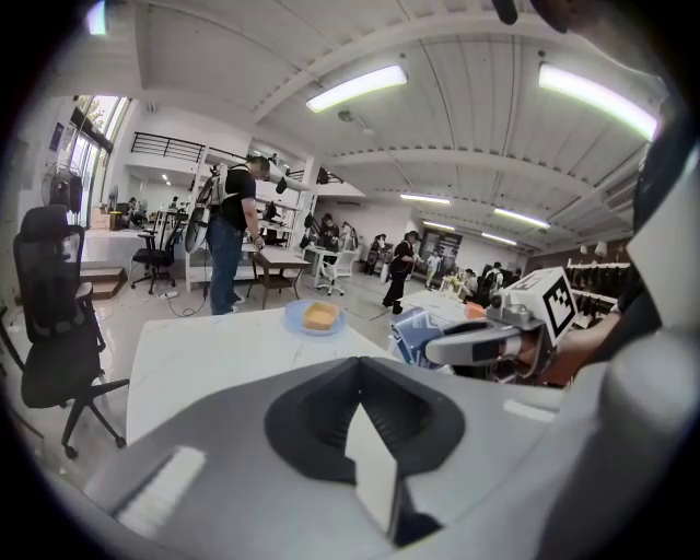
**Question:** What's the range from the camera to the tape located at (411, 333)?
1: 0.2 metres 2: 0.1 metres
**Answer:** 1

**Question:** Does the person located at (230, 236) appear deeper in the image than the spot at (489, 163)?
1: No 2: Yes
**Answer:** 1

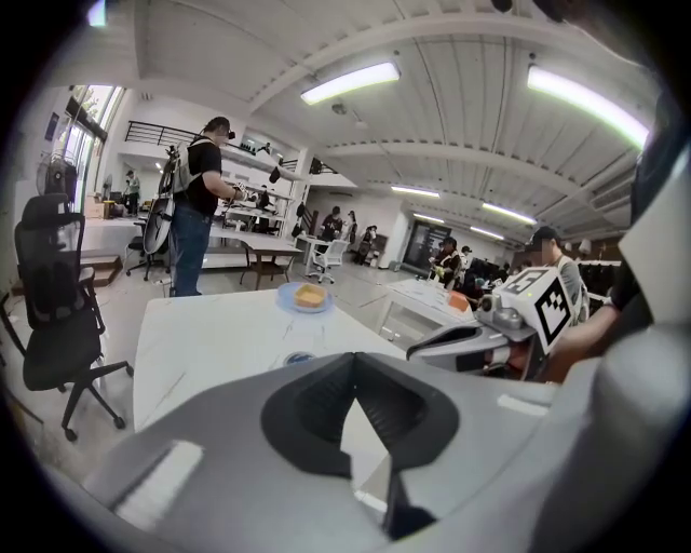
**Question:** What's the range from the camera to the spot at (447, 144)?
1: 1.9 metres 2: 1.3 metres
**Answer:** 1

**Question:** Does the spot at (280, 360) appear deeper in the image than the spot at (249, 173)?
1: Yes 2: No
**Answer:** 2

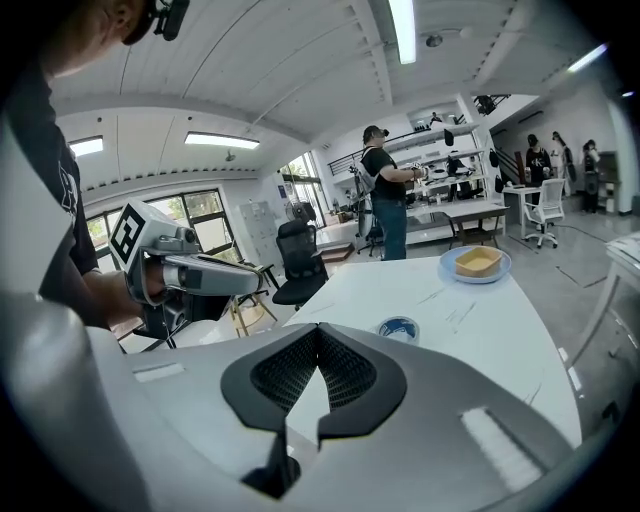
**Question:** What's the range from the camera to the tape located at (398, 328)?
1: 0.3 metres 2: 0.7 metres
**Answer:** 1

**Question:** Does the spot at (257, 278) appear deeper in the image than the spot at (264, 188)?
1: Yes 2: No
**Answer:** 2

